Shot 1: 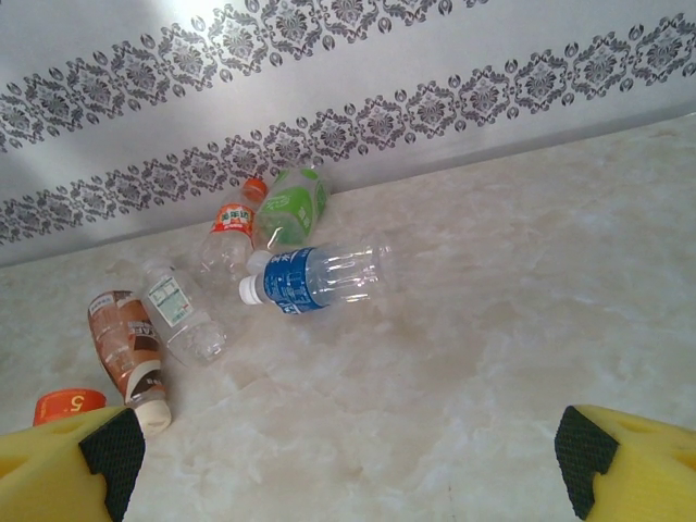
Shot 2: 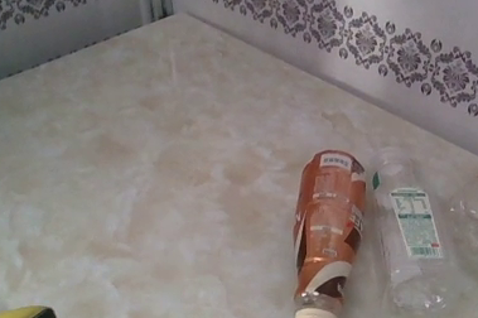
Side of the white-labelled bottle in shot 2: right.
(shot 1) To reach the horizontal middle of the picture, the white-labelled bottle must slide right.
